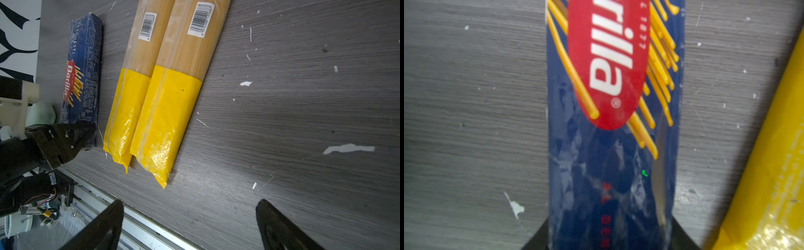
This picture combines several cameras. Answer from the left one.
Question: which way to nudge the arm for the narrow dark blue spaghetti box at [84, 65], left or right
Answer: Left

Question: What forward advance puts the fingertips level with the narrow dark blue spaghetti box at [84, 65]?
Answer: 25.7 centimetres

